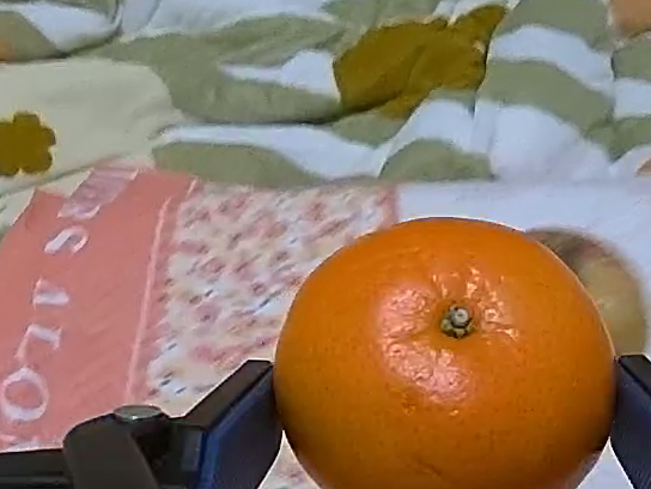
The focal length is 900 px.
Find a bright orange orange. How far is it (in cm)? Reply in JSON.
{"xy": [445, 376], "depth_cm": 12.7}
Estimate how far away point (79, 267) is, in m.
0.38
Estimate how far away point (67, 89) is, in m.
0.77
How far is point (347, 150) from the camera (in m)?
0.79
